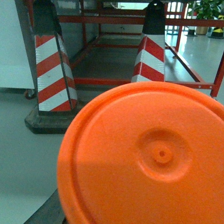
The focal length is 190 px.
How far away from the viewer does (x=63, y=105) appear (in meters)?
1.070

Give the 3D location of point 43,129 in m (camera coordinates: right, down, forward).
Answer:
(-0.376, 0.099, 1.048)

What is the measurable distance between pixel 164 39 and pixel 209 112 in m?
0.981

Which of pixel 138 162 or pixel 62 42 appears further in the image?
pixel 62 42

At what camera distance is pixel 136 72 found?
1.035m

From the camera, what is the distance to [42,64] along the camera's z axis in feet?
3.192

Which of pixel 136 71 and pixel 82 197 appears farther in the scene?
pixel 136 71

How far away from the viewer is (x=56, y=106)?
106.8cm

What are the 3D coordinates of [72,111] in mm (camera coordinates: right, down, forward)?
(-225, -1, 1098)

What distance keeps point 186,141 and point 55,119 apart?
1.063 meters

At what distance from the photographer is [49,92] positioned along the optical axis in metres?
1.033

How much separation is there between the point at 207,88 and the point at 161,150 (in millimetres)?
1479

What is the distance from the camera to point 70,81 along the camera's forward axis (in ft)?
3.555

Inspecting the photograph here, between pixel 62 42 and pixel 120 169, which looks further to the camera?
pixel 62 42

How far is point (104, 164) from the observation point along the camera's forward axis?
0.081 metres

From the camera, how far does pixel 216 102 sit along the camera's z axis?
0.254 ft

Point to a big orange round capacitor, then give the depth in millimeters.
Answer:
(163, 154), 78 millimeters

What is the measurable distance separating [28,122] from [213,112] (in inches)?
44.19
